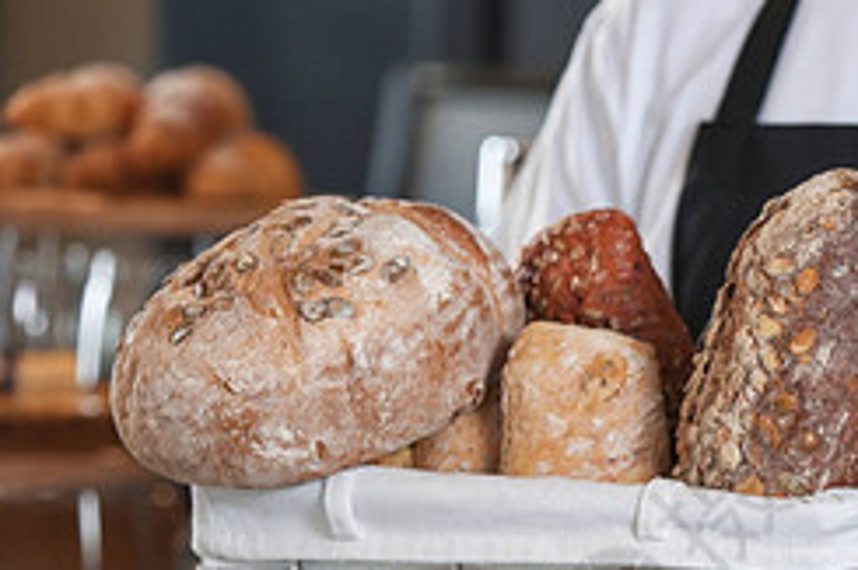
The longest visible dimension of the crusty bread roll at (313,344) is 0.19 m.
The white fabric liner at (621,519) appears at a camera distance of 1.55 m.
